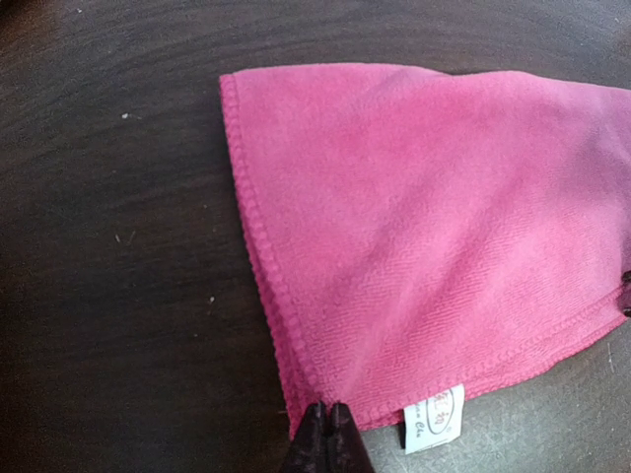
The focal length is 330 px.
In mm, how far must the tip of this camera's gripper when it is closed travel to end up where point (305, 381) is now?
14

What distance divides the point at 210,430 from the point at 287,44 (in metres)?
0.17

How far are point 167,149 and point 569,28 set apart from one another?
0.32 m

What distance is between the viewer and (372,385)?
4.10 inches

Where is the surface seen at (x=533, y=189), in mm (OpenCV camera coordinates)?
(94, -26, 127)

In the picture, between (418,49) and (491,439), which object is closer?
(491,439)

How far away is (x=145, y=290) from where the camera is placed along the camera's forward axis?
108 mm

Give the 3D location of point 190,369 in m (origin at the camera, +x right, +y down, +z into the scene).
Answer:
(-0.047, 0.043, 0.105)

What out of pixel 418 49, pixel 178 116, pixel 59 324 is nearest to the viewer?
pixel 59 324

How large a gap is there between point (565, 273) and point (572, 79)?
0.511ft

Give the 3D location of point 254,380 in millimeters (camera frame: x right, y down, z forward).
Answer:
(-24, 47, 107)

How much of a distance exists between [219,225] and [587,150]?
191mm

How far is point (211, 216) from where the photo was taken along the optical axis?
11.7cm

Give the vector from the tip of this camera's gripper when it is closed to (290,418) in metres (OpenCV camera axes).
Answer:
(-0.013, 0.006, 0.011)

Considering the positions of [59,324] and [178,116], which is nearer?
[59,324]

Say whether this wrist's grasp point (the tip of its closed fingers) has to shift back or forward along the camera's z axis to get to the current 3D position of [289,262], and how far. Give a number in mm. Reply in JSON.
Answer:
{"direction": "forward", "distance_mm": 19}

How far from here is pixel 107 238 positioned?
0.360 ft

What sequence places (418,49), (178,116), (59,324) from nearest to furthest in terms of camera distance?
(59,324), (178,116), (418,49)

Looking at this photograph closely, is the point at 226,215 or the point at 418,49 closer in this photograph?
the point at 226,215

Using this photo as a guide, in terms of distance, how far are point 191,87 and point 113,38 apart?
0.07 meters

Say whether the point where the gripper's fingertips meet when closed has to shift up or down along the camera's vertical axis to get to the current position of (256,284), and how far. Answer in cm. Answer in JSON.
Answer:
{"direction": "up", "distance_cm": 4.0}

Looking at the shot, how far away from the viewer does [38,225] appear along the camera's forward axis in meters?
0.11

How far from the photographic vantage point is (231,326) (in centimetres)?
11.0

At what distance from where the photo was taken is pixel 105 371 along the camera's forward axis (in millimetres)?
99

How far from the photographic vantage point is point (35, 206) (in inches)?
4.21

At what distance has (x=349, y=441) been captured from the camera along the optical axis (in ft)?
0.23

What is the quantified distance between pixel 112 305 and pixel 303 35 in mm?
148
